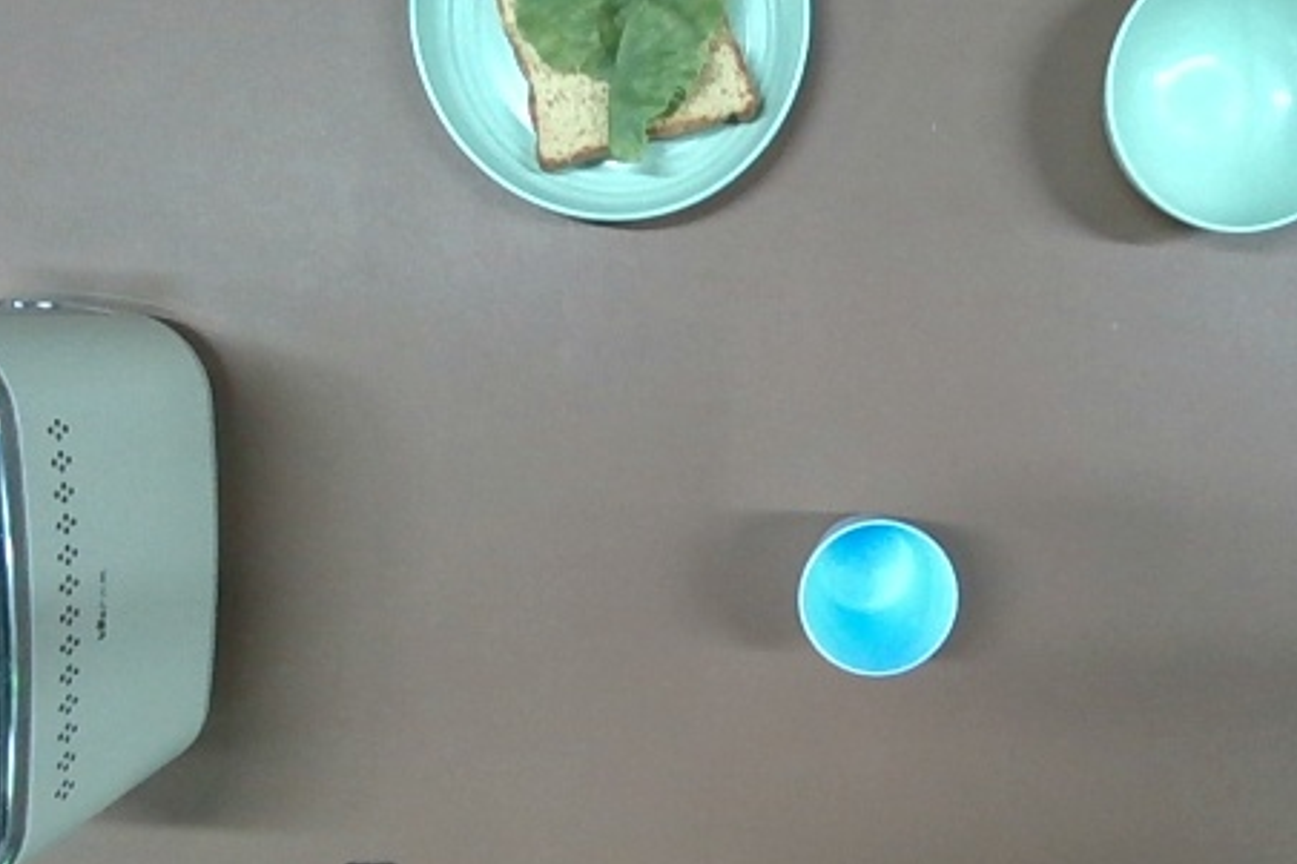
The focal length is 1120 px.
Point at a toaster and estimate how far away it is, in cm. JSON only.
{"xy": [41, 429], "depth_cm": 45.0}
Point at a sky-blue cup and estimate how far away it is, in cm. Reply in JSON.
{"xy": [879, 587], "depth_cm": 61.0}
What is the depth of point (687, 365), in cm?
60.2
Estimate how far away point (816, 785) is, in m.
0.642
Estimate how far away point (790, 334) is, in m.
0.600
